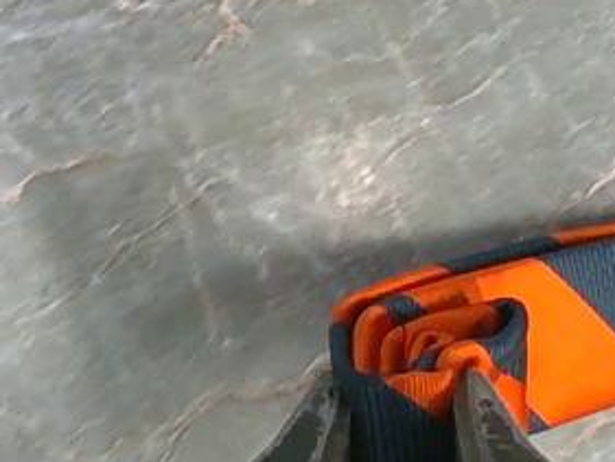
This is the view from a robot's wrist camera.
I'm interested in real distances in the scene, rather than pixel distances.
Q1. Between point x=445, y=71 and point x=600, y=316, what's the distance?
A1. That's roughly 5.7 cm.

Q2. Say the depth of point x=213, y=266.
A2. Roughly 17.9 cm from the viewpoint.

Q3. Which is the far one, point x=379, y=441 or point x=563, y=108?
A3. Point x=563, y=108 sits farther back.

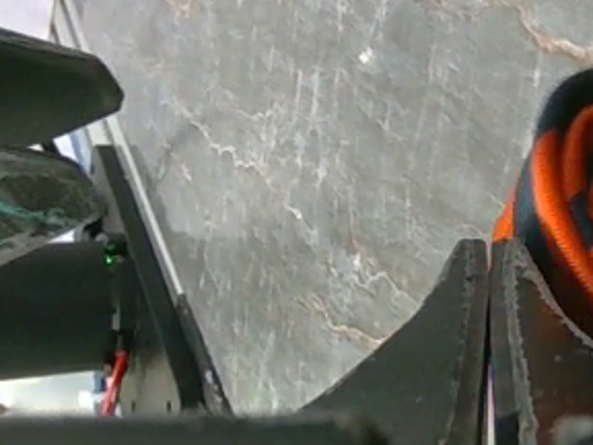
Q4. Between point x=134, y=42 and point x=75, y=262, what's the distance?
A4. That's roughly 12.3 cm.

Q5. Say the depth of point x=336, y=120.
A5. Roughly 27.2 cm from the viewpoint.

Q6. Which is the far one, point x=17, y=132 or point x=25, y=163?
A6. Point x=17, y=132 sits farther back.

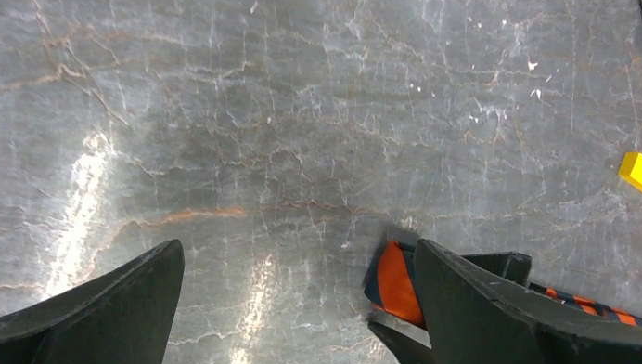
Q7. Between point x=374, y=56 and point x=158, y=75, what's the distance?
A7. That's roughly 15.0 cm.

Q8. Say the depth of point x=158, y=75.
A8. Roughly 24.1 cm from the viewpoint.

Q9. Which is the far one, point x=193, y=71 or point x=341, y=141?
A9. Point x=341, y=141 sits farther back.

